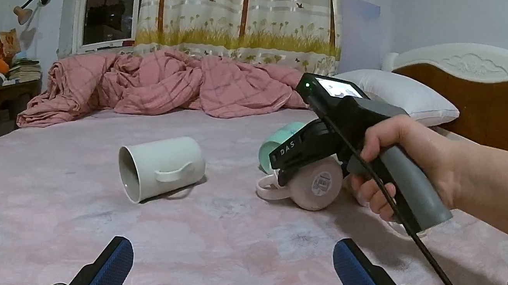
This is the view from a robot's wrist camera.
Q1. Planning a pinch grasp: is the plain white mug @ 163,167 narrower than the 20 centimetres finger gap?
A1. Yes

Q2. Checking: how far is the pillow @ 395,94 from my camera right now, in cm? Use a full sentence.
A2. The distance from the camera to the pillow @ 395,94 is 76 centimetres.

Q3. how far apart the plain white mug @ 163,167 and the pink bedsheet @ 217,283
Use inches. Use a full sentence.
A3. The distance from the plain white mug @ 163,167 to the pink bedsheet @ 217,283 is 7 inches.

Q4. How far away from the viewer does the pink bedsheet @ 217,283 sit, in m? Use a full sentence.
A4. In camera coordinates, the pink bedsheet @ 217,283 has a depth of 0.18 metres.

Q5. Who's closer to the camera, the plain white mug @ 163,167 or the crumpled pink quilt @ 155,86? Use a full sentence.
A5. Between the plain white mug @ 163,167 and the crumpled pink quilt @ 155,86, the one closer to the camera is the plain white mug.

